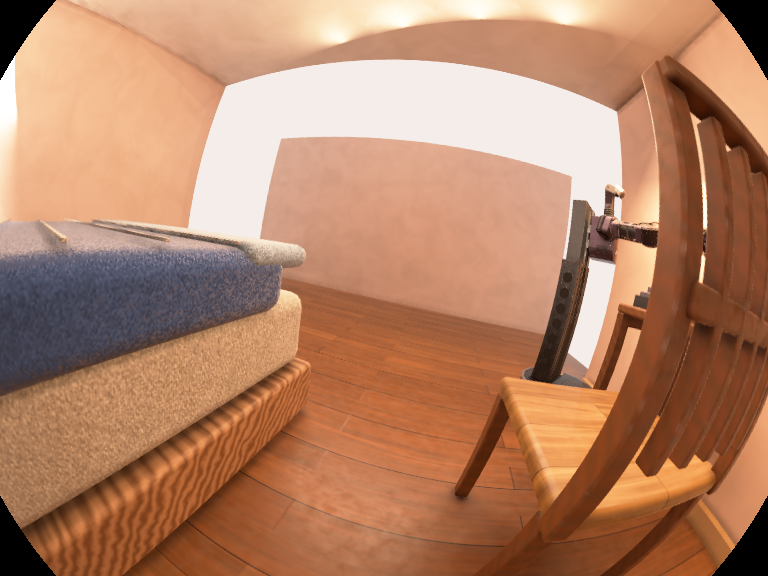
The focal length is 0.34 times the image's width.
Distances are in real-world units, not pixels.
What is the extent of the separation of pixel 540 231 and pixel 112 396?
14.484 ft

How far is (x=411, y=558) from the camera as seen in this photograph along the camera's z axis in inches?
17.52

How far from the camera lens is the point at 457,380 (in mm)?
1694

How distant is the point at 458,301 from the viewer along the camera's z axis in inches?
151.38

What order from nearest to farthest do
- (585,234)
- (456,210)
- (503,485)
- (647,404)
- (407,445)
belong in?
(647,404), (503,485), (407,445), (585,234), (456,210)

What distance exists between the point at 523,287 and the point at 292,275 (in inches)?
149.79

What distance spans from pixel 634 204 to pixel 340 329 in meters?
2.785

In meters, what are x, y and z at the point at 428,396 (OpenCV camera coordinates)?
(0.259, 0.632, 1.430)

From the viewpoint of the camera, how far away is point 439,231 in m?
3.800

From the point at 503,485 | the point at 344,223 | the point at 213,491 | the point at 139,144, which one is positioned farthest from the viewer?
the point at 344,223

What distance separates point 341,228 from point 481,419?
3553 mm

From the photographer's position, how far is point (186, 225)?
246.3 cm

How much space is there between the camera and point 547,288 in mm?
3512

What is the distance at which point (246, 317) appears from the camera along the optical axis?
66.3 centimetres

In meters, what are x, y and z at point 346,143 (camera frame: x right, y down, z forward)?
(-0.634, -2.442, 3.958)

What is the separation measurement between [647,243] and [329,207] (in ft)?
13.615

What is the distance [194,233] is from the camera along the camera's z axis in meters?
0.678

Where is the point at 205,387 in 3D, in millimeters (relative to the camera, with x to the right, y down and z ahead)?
(-441, 246, 513)

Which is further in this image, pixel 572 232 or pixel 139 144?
pixel 139 144

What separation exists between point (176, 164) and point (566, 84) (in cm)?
398.4

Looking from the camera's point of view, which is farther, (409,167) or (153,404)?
(409,167)

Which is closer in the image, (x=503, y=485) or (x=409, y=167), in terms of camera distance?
(x=503, y=485)

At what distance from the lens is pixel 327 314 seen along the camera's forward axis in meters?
2.737
